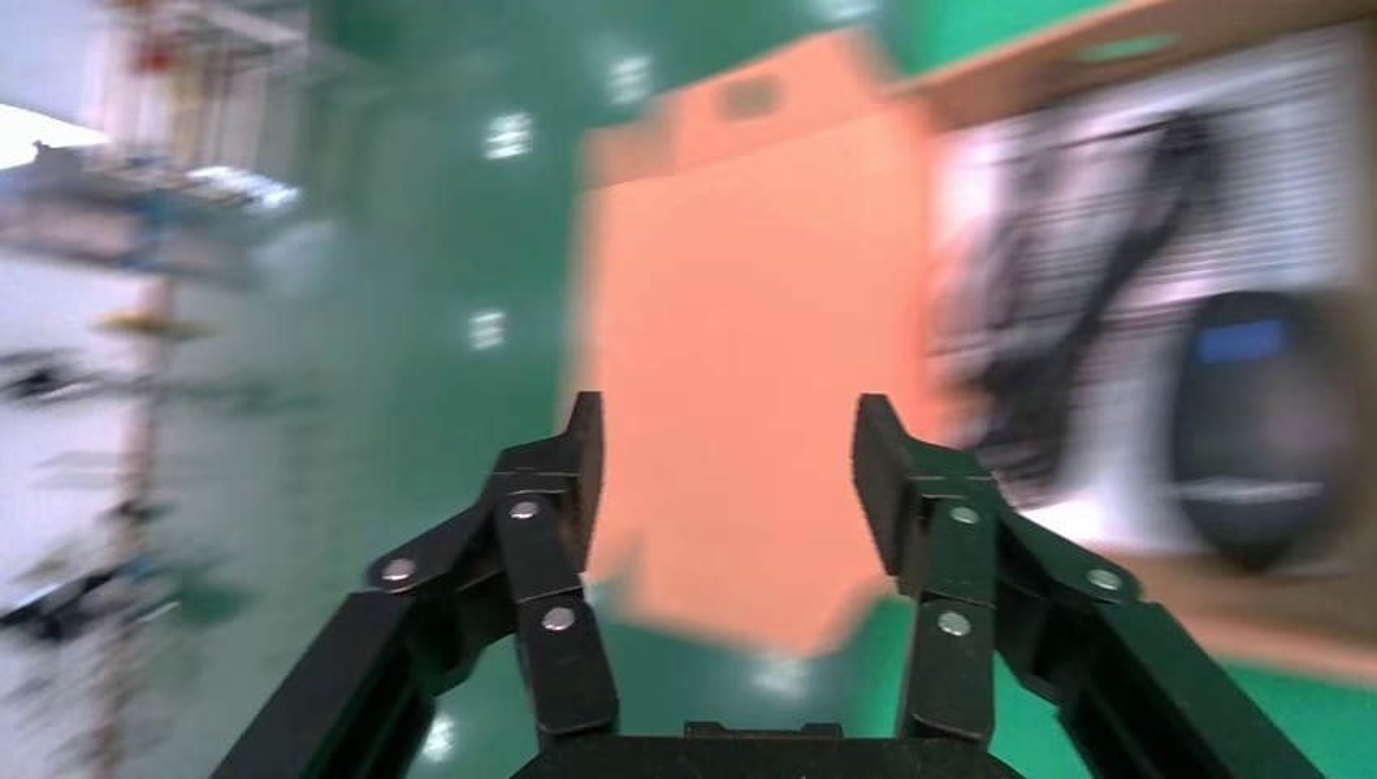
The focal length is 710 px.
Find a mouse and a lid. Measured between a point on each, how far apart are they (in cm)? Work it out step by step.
Mouse: at (1259, 424), depth ≈ 27.0 cm
Lid: at (731, 372), depth ≈ 46.8 cm
Gap across the image ≈ 19.4 cm
Depth gap = 46.8 - 27.0 = 19.8 cm
Total distance = √(gap across the image² + depth gap²) = √(19.4² + 19.8²) = 27.7 cm
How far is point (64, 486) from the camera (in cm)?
312.1
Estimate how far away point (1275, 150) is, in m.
0.274
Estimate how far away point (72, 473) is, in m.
3.134
